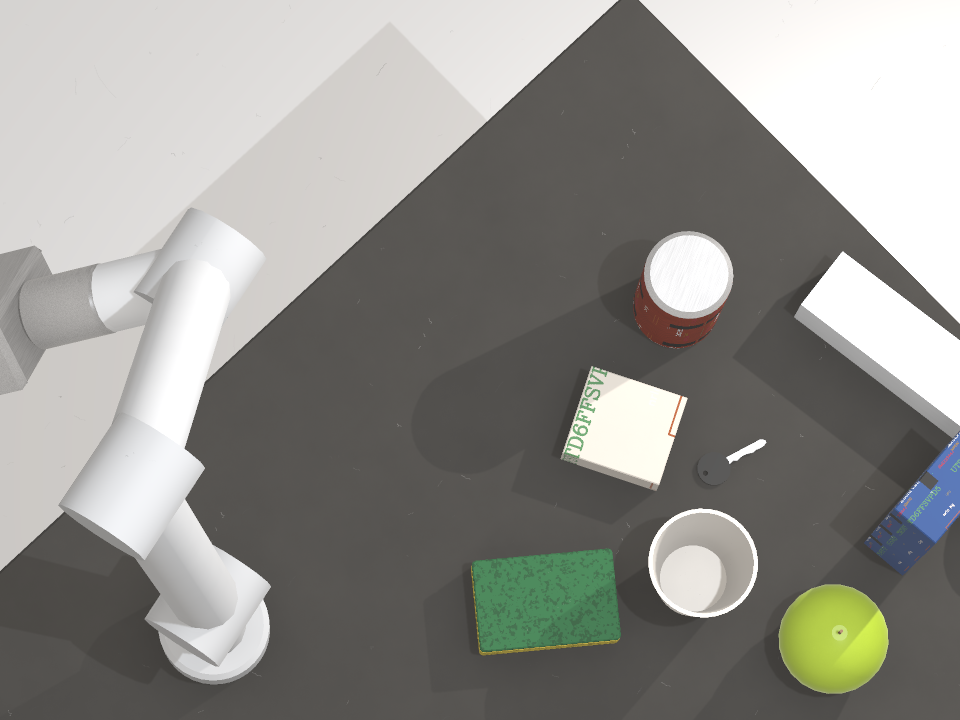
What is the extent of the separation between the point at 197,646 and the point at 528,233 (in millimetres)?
460

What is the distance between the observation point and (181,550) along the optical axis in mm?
2517

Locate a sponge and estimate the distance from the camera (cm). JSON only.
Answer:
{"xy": [545, 601], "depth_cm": 293.1}

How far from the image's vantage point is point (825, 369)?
299.9cm

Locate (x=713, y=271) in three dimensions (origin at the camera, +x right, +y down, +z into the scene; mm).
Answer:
(172, -65, 2885)

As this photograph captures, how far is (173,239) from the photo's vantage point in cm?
262.5

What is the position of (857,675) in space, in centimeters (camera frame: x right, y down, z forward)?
(27.9, 23.3, 289.3)

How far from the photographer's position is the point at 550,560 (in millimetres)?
2937

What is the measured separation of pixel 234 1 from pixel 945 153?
28.45 inches

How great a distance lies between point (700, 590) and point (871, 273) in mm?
273

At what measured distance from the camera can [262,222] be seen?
385.1cm

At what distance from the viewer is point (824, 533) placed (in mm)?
2975

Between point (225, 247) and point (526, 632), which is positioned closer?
point (225, 247)

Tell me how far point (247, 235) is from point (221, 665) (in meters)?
1.01

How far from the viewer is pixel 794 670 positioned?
2906 mm

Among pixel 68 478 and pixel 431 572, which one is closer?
pixel 431 572

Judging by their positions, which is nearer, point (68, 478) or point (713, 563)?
point (713, 563)

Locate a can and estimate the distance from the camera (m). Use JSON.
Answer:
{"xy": [682, 289], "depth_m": 2.882}

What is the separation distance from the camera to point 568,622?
2.93 meters
